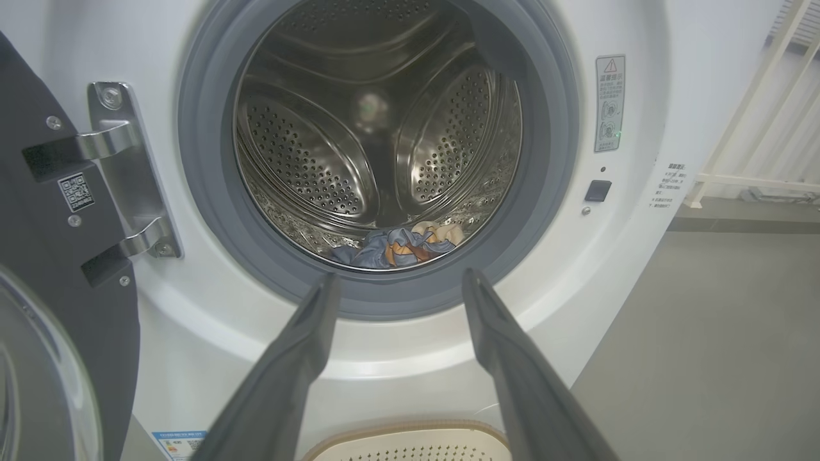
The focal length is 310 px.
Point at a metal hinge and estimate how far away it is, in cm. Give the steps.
Position in the image: (112, 146)
Opposite edges: (94, 82), (145, 251)
Size in the image = √((145 − 94)² + (251 − 82)²) = 177 px
Physical size ≈ 11.7 cm
Distance from the camera = focal length × physical size / size in the image = 310 × 11.7 / 177 = 20.5 cm
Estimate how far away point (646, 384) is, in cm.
62.4
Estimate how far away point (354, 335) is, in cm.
34.6
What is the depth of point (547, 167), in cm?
28.2
